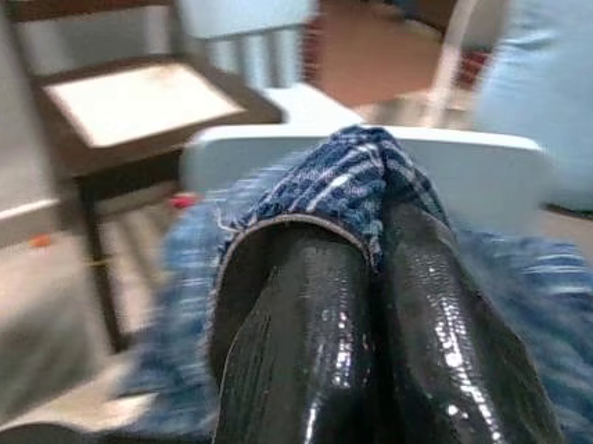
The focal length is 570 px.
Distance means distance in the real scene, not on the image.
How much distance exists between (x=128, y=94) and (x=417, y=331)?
1.07m

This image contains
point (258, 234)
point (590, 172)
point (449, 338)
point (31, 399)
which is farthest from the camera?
point (31, 399)

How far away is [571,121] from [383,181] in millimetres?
866

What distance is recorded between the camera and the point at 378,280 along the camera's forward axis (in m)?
0.07

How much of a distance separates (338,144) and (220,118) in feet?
3.06

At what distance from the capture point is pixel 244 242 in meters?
0.08

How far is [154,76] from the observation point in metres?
1.12

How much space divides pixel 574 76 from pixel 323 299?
35.83 inches

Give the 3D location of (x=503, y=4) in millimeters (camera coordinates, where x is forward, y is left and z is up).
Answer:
(890, -339, 355)

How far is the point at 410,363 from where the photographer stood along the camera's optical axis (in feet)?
0.20

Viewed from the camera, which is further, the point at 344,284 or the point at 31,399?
the point at 31,399

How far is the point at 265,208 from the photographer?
83mm

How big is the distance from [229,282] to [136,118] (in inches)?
37.81

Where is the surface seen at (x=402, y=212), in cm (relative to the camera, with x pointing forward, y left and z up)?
(8.4, -1.6, 0.1)

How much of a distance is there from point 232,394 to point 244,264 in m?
0.03

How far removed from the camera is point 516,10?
863mm

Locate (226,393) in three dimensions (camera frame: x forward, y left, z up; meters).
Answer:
(0.065, 0.008, -0.019)

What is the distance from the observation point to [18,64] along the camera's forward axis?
3.506 ft

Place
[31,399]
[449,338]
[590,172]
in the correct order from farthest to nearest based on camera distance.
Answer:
1. [31,399]
2. [590,172]
3. [449,338]

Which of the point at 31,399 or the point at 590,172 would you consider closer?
the point at 590,172

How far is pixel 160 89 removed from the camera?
1082 millimetres

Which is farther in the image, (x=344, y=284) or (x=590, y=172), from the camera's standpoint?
(x=590, y=172)

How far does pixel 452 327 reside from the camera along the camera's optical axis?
0.202ft
